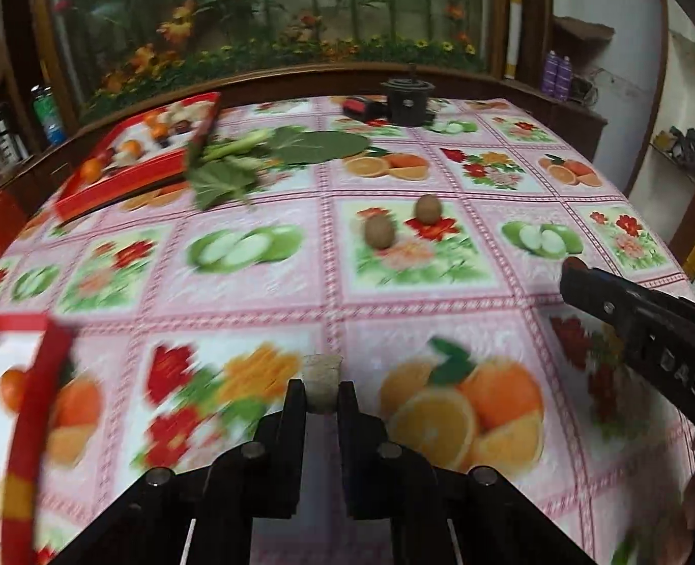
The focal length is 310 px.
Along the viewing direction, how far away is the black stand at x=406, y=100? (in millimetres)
362 mm.
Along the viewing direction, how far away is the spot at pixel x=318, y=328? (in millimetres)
166 mm.
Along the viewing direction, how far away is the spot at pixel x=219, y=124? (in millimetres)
412 mm.
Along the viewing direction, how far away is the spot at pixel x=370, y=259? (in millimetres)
201 mm.
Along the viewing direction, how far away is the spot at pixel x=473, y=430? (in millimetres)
127 mm.
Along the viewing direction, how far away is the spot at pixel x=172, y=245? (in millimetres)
219 mm.
